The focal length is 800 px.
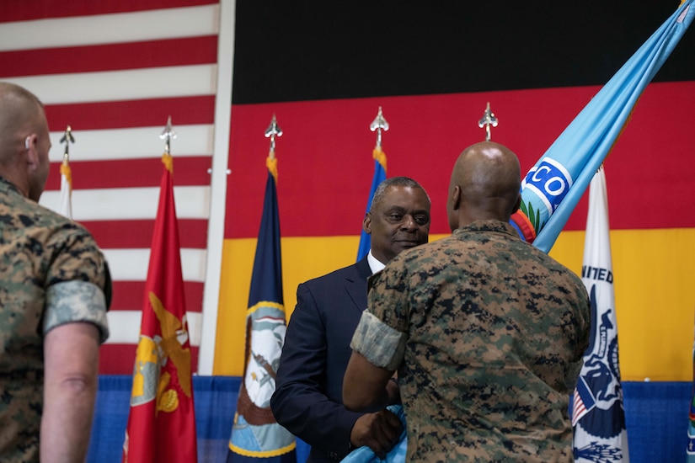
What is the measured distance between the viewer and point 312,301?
6.63 ft

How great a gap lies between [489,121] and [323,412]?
140 cm

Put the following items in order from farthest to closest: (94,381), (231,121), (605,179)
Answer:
(231,121) → (605,179) → (94,381)

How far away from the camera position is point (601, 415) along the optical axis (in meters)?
2.95

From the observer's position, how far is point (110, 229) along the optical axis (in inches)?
165

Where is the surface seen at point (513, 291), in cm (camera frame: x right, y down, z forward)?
(28, 10, 138)

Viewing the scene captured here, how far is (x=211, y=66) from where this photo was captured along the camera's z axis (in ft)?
14.0

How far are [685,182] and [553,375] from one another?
2504 mm

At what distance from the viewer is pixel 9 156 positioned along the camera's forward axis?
1288 millimetres

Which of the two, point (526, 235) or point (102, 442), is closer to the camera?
point (526, 235)

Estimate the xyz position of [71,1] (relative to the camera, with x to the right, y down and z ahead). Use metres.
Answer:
(-1.56, -1.30, 4.53)

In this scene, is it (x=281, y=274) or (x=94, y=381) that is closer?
(x=94, y=381)

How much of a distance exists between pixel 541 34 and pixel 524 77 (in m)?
0.23

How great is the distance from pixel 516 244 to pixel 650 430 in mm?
2085

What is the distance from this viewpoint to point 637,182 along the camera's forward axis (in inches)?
143

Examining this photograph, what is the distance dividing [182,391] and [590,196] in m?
1.85

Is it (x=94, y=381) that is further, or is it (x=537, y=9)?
(x=537, y=9)

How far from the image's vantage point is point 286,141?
4.07 meters

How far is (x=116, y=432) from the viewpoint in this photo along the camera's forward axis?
3.61m

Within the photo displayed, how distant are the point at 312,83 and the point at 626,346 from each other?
1.97 metres

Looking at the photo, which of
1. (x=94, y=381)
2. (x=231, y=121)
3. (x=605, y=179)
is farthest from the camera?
(x=231, y=121)

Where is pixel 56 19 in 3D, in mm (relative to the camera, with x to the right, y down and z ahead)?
(-1640, -1195, 4539)

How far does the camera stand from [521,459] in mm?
1301
